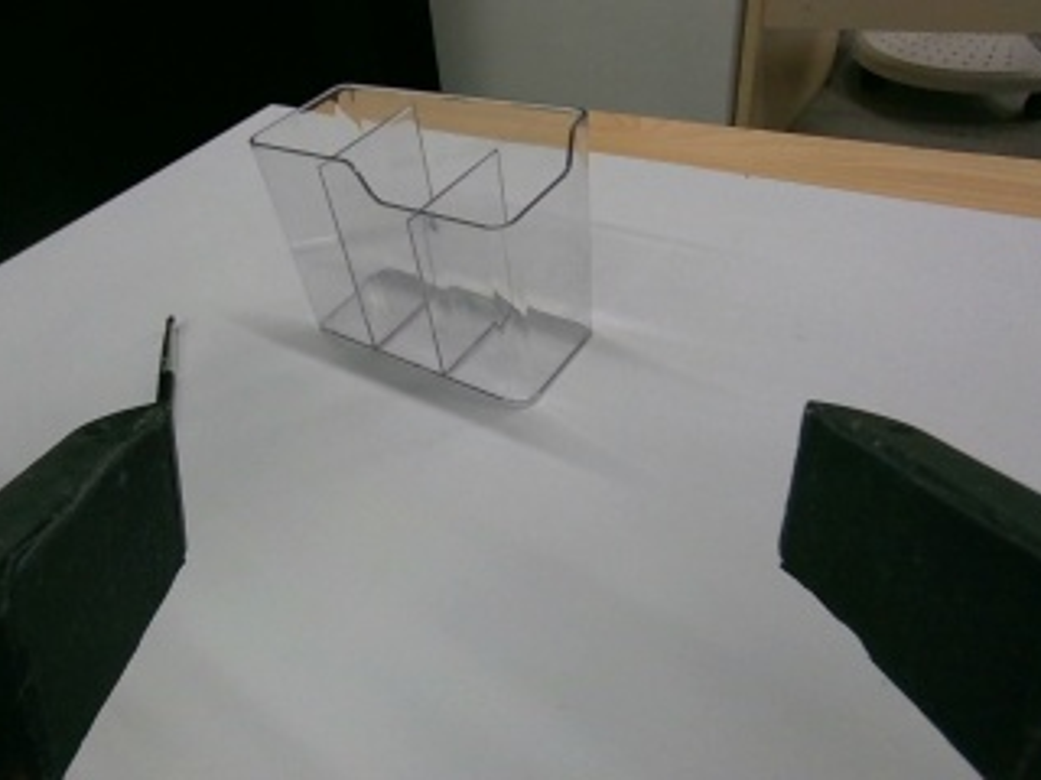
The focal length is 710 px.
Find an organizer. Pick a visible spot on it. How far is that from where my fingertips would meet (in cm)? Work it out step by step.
Where the fingertips would meet: pixel (474, 430), depth: about 11.2 cm
Organizer: pixel (431, 245), depth: about 25.7 cm
Forward = object depth - fingertip depth = 25.7 - 11.2 = 14.5 cm
Right of the fingertips: about -0.4 cm
Down from the fingertips: about -5.9 cm
Straight-line distance = sqrt(forward^2 + right^2 + down^2) = sqrt(14.5^2 + (-0.4)^2 + (-5.9)^2) = 15.7 cm
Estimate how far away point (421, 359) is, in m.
0.313
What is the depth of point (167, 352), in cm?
36.1
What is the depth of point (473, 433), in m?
0.285
